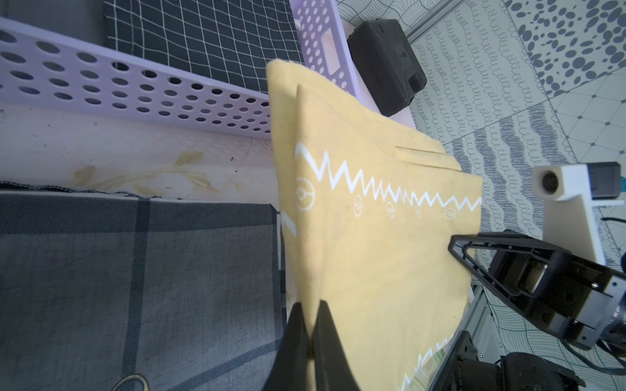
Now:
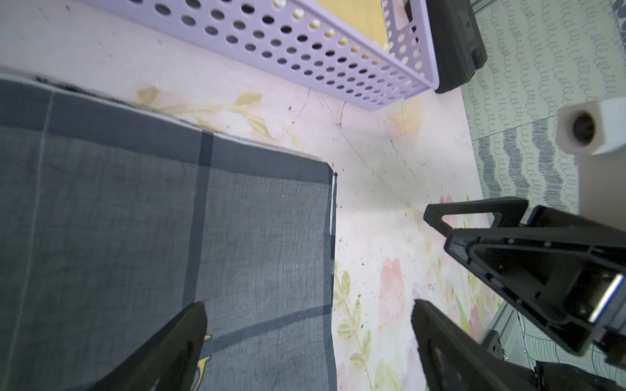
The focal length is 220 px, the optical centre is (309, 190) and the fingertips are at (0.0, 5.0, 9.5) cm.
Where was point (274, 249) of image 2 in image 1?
[220, 295]
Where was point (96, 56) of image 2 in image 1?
[31, 148]
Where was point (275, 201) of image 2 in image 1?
[218, 250]
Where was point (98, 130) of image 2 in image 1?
[30, 221]
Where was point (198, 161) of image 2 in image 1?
[135, 228]
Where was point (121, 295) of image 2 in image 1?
[56, 371]
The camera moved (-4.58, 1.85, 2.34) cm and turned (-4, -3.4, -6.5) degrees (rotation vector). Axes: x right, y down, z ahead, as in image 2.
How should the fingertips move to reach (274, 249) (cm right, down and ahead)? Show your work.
Same point in image 1: (220, 295)
Lens distortion: small
Corrected for the turn = (220, 295) rotated by (4, 3.4, 6.5) degrees = (227, 265)
Disparity in x = 227 - 274 = -47 px
Pixels from centre = 227 - 309 = -82 px
Depth = (focal length * move right - pixels from centre * move ahead) / disparity = (220 * (-4.58) - (-82) * 2.34) / (-47) = (-1007.6 - (-191.88)) / (-47) = -815.72 / (-47) = 17.4 cm
Right of the camera ~ -2.8 cm
Down from the camera ~ 4.4 cm
From the fingertips = (right, down, depth) - fingertips = (-2.8, 4.4, 17.4) - (0.0, 5.0, 9.5) = (-2.8, -0.6, 7.9) cm
Is that point where the fingertips would close? no
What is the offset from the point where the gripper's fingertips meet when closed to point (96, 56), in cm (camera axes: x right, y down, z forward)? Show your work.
Same point in image 1: (31, 148)
Lens distortion: small, but non-square pixels can throw off triangulation
Estimated depth ~ 13.4 cm
Right of the camera ~ -13.0 cm
Down from the camera ~ -7.7 cm
From the fingertips = (right, down, depth) - fingertips = (-13.0, -7.7, 13.4) - (0.0, 5.0, 9.5) = (-13.0, -12.7, 3.9) cm
Is that point where the fingertips would close? no
